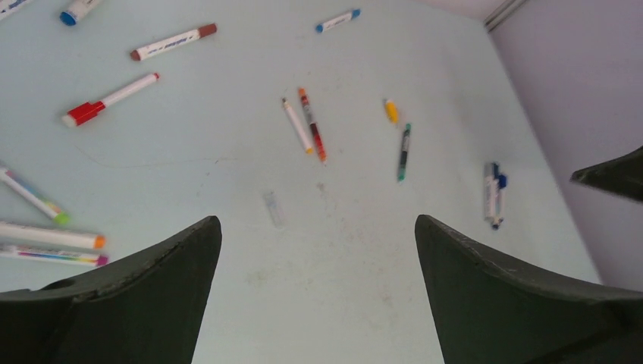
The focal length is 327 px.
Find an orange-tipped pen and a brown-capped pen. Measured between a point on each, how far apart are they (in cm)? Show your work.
Orange-tipped pen: at (296, 125), depth ≈ 45.1 cm
Brown-capped pen: at (173, 41), depth ≈ 40.8 cm
Offset in the image plane ≈ 18.1 cm
Depth offset = 45.1 - 40.8 = 4.3 cm
Total distance = √(offset in the image plane² + depth offset²) = √(18.1² + 4.3²) = 18.6 cm
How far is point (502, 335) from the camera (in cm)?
7.8
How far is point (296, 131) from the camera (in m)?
0.45
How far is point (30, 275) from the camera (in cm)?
27.6
